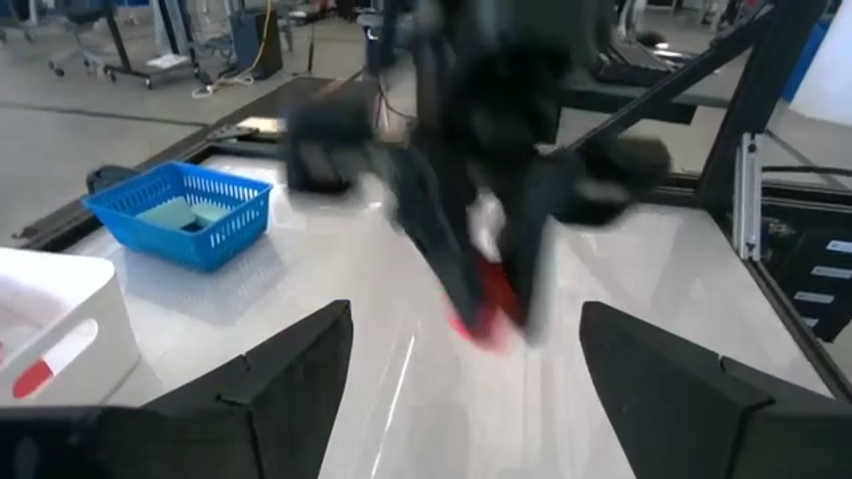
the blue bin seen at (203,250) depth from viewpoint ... 414 millimeters.
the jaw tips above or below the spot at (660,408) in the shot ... Above.
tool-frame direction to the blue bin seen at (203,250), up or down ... Down.
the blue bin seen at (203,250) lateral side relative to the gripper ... Left.
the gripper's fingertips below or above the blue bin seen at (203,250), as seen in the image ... Below.
